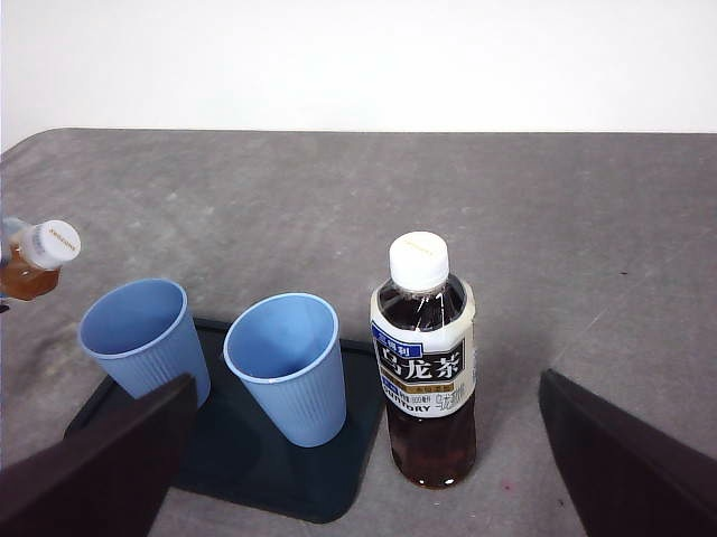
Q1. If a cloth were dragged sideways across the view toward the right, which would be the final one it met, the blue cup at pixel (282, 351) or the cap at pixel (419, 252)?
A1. The cap

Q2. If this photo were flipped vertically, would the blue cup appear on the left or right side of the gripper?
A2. Left

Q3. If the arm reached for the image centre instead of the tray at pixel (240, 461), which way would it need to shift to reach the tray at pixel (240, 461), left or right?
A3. Left

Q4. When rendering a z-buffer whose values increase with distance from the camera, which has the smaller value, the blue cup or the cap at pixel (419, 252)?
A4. The cap

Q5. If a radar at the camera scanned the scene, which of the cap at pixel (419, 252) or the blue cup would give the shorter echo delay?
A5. The cap

